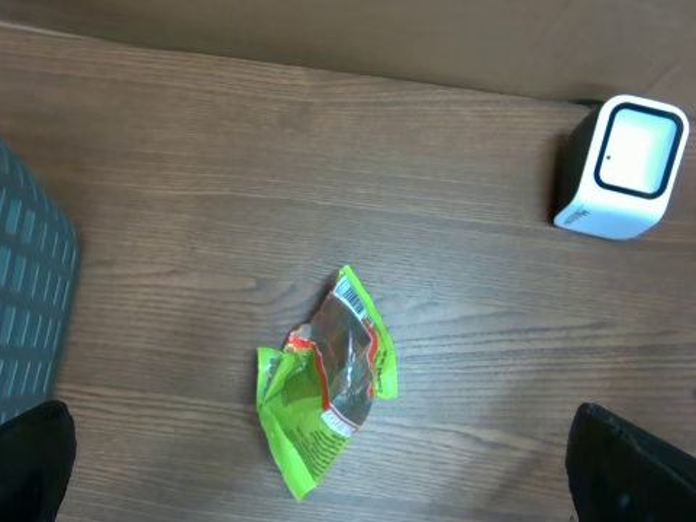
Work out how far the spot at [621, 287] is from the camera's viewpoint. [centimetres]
Approximately 52.1 cm.

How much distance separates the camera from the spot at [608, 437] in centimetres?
Approximately 8.2 cm.

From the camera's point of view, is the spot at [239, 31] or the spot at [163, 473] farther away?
The spot at [239, 31].

